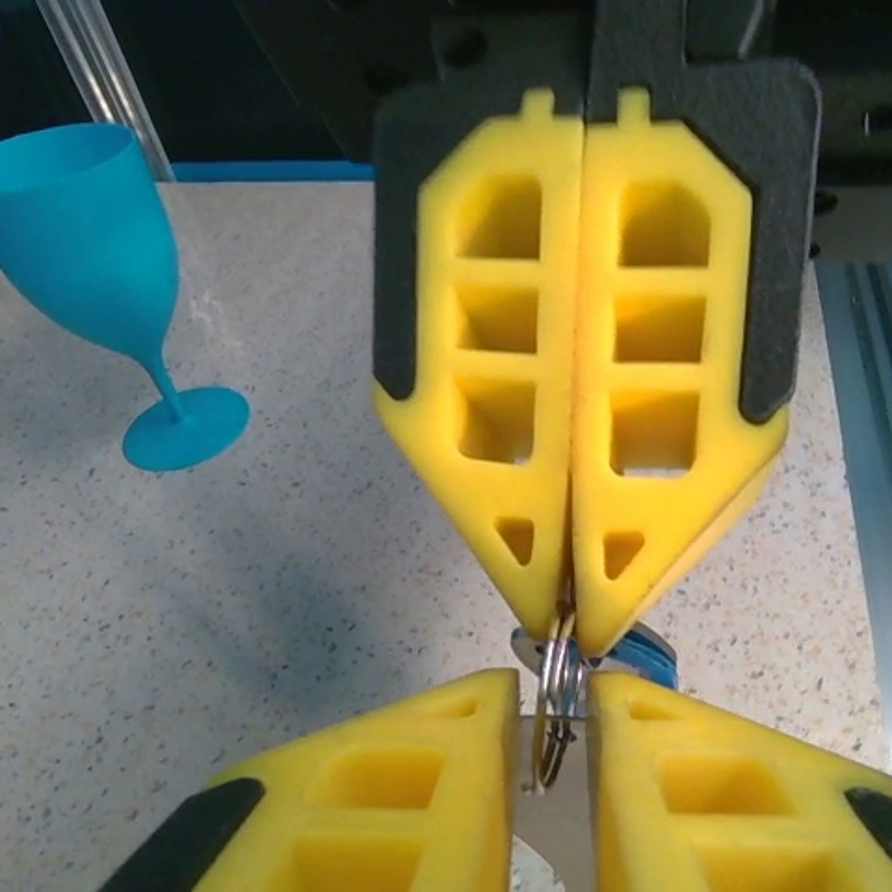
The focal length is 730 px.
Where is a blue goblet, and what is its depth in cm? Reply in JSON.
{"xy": [62, 203], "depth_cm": 30.2}
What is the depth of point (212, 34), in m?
0.691
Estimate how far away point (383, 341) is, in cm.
8.8
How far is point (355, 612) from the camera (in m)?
0.329
